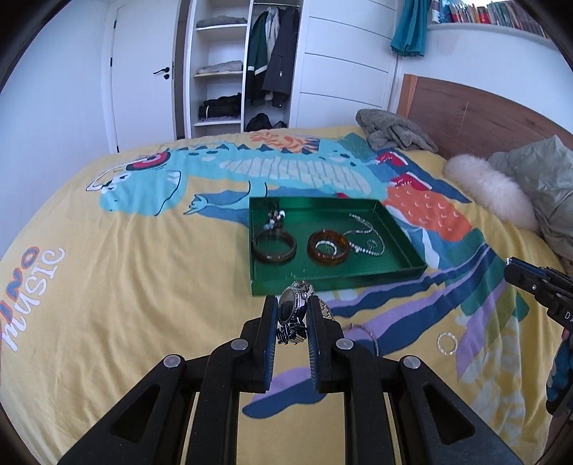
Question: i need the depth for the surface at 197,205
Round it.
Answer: 46 centimetres

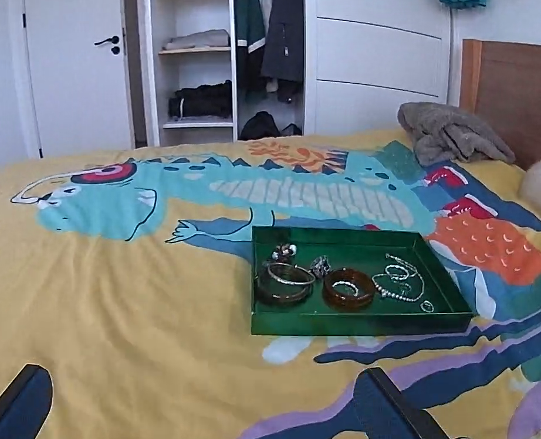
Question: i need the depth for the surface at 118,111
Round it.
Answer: 195 centimetres

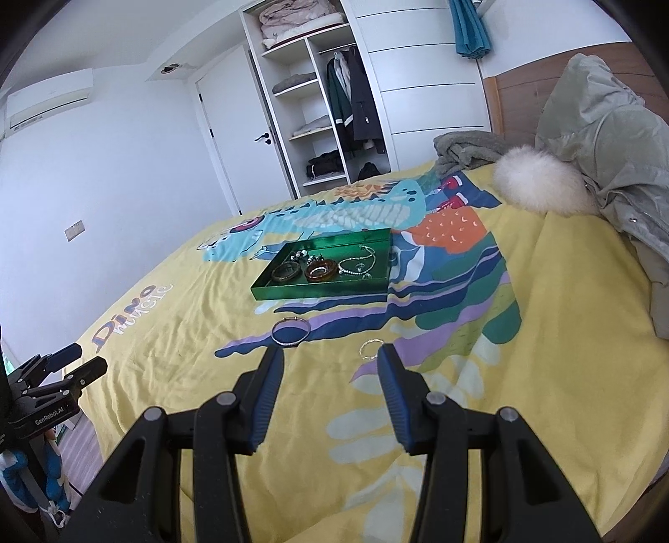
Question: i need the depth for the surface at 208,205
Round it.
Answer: 244 centimetres

